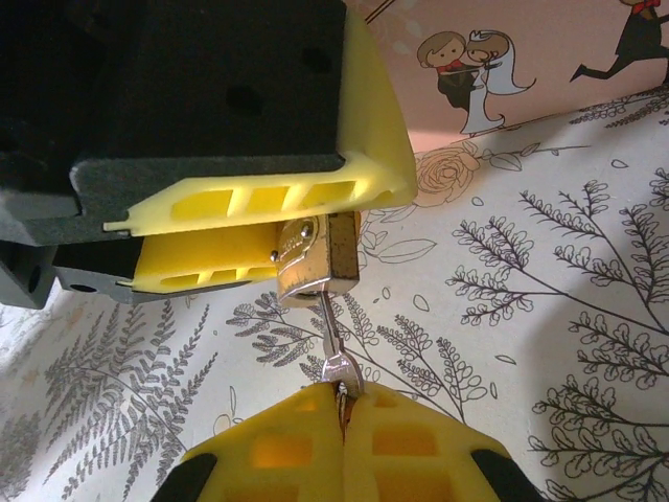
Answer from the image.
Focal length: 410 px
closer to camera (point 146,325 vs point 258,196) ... point 258,196
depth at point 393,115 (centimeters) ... 8.6
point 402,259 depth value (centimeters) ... 13.3
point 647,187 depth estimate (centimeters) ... 10.0
